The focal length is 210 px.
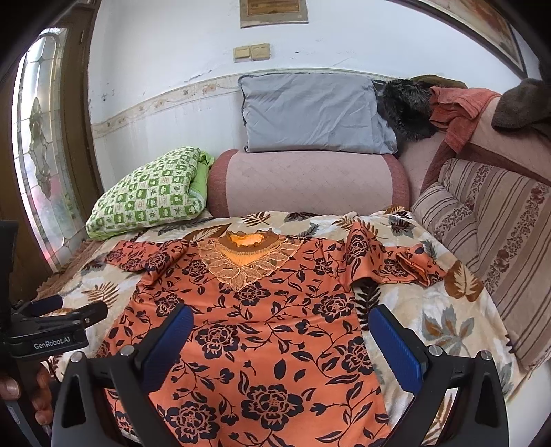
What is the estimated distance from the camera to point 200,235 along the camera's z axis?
0.589 m

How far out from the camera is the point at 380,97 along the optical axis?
2.409 ft

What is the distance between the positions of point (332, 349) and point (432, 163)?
81.5cm

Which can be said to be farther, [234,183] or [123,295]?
[234,183]

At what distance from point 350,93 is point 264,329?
92.3 cm

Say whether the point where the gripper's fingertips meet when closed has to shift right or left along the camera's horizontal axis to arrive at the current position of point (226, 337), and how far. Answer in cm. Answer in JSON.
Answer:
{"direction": "left", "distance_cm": 7.7}

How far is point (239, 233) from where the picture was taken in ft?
1.918

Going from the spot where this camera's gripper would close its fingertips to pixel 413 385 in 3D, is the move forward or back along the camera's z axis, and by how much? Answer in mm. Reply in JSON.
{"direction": "back", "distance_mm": 74}

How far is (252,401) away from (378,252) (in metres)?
0.396

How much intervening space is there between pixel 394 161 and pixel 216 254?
780 millimetres

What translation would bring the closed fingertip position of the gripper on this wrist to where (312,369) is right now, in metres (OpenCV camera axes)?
(0.043, 0.134, 0.108)

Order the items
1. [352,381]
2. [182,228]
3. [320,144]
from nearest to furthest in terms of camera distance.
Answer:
[352,381] < [182,228] < [320,144]

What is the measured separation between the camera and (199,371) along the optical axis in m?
0.231

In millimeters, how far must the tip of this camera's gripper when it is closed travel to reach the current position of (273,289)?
262

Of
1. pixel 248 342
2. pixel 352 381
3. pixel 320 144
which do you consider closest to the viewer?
pixel 352 381

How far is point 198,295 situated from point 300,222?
0.386 m

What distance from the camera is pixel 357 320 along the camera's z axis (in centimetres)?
29.9

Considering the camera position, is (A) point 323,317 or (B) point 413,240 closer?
(A) point 323,317

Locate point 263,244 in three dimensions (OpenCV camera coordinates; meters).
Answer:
(-0.038, 0.013, 0.526)

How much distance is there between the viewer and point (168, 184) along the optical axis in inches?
24.27

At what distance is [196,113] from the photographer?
2.806 feet

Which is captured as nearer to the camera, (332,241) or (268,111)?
(332,241)

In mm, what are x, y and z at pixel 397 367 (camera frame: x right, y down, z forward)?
(54, 58, 72)

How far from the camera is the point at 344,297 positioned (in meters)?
0.348

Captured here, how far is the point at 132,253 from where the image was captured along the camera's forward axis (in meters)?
0.502

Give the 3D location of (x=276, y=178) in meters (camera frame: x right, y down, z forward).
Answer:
(-0.008, -0.218, 0.738)

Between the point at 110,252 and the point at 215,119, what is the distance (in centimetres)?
75.4
